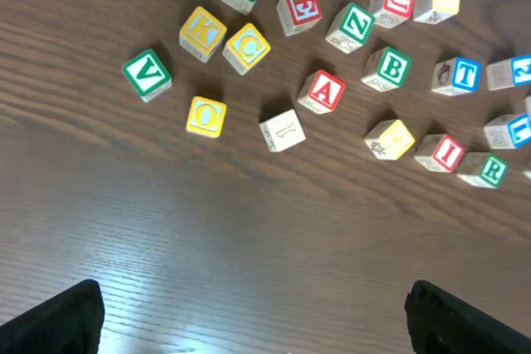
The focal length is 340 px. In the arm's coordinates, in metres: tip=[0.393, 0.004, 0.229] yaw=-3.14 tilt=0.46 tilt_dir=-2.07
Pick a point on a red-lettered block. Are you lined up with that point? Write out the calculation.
Red-lettered block: pixel (322, 92)
Spot straight below the gripper: (193, 201)
Offset right in the image ≈ 0.114 m
Offset up in the image ≈ 0.104 m
Image right, in the arm's axes = (cos(yaw), sin(yaw)) = (cos(-3.14), sin(-3.14)) = (-1.000, -0.002)
Image up, in the arm's axes = (-sin(yaw), cos(yaw)) = (0.002, -1.000)
Move = offset right · image right + offset up · image up = 0.114 · (-1.000, -0.002) + 0.104 · (0.002, -1.000) = (-0.114, -0.104) m
New position = tip + move = (0.393, 0.004) + (-0.114, -0.104) = (0.279, -0.100) m
Distance to move = √((-0.114)² + (-0.104)²) = 0.154 m
Lined up (within 0.02 m)? 0.154 ≥ 0.02, so no
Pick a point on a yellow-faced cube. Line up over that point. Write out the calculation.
Yellow-faced cube: pixel (206, 110)
Spot straight below the gripper: (193, 201)
Offset right in the image ≈ 0.008 m
Offset up in the image ≈ 0.083 m
Image right, in the arm's axes = (cos(yaw), sin(yaw)) = (cos(-3.14), sin(-3.14)) = (-1.000, -0.002)
Image up, in the arm's axes = (-sin(yaw), cos(yaw)) = (0.002, -1.000)
Move = offset right · image right + offset up · image up = 0.008 · (-1.000, -0.002) + 0.083 · (0.002, -1.000) = (-0.008, -0.083) m
New position = tip + move = (0.393, 0.004) + (-0.008, -0.083) = (0.385, -0.079) m
Distance to move = √((-0.008)² + (-0.083)²) = 0.083 m
Already lined up (within 0.02 m)? 0.083 ≥ 0.02, so no
